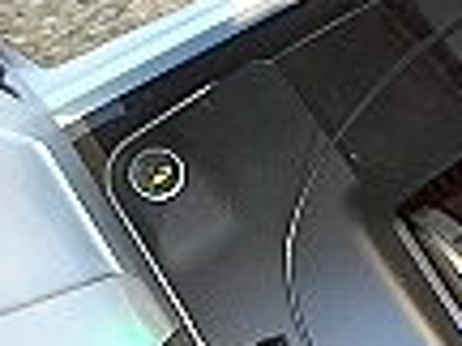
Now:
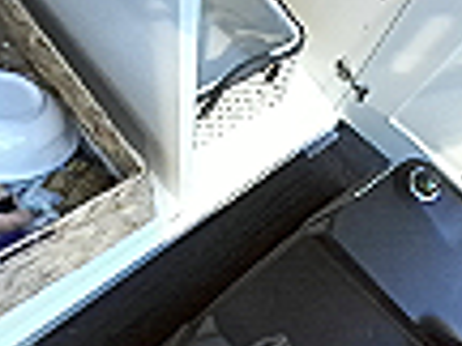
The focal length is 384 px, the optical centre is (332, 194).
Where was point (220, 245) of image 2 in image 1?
[288, 41]
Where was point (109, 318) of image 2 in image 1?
[179, 91]
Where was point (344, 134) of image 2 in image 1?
out of view
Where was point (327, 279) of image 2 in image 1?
[394, 47]
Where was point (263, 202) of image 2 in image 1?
[337, 4]
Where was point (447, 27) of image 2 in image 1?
out of view
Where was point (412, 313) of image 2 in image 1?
out of view
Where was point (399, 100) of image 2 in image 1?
out of view
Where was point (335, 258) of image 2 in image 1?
[407, 26]
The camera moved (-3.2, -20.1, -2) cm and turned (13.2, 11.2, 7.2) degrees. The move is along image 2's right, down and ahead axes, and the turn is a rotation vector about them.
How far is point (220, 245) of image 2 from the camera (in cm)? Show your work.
Same point in image 1: (288, 41)
Lens distortion: small
Without the rotation = (288, 41) rotated by (-13.2, -11.2, -7.2) degrees = (201, 143)
Disparity in y = 143 − 245 = -102 px
Pixels from centre = 143 − 194 = -51 px
Depth = (focal length × move down − pixels from centre × move ahead) / disparity = (384 × (-20.1) − (-51) × (-2)) / (-102) = (-7718.4 − 102) / (-102) = -7820.4 / (-102) = 76.7 cm
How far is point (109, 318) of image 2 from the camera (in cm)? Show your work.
Same point in image 1: (179, 91)
Lens distortion: small
Without the rotation = (179, 91) rotated by (-13.2, -11.2, -7.2) degrees = (82, 202)
Disparity in y = 202 − 318 = -116 px
Pixels from centre = 202 − 194 = 8 px
Depth = (focal length × move down − pixels from centre × move ahead) / disparity = (384 × (-20.1) − 8 × (-2)) / (-116) = (-7718.4 − (-16)) / (-116) = -7702.4 / (-116) = 66.4 cm
